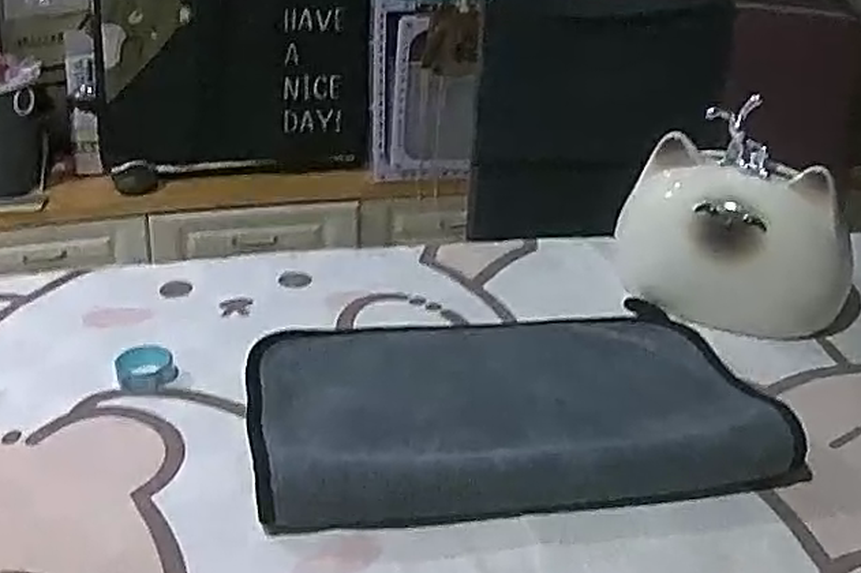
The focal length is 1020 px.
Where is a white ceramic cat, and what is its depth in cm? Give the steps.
Position in the image: (729, 240)
Endpoints: (644, 169), (850, 276)
Apparent size = sqrt((850 - 644)**2 + (276 - 169)**2) = 232 px
True size ~ 16.9 cm
Distance = focal length * true size / apparent size = 1020 * 16.9 / 232 = 74.3 cm
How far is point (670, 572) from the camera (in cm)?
50.4
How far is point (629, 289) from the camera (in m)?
0.758
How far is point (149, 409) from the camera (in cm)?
58.3
